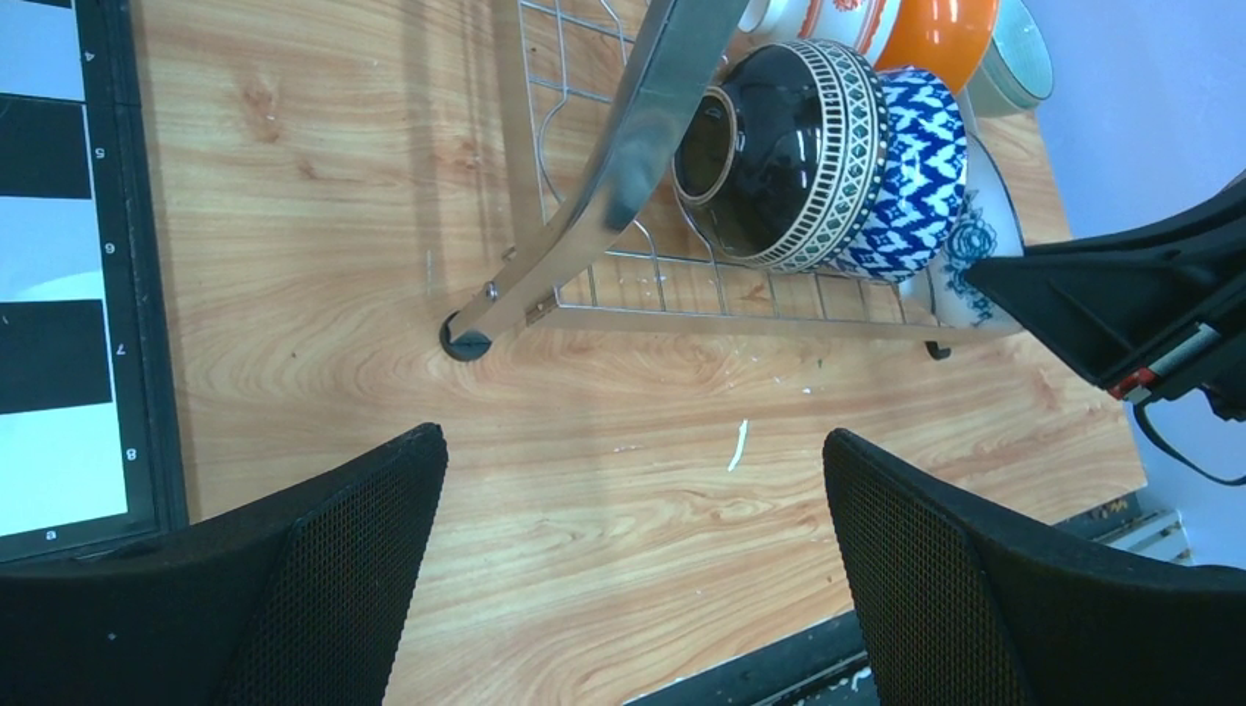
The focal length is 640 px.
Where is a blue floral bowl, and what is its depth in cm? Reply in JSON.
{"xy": [889, 253], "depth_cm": 32.2}
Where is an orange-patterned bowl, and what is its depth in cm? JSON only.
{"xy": [941, 36], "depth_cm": 36.9}
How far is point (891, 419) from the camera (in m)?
0.450
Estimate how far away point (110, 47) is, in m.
0.226
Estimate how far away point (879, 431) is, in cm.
44.0
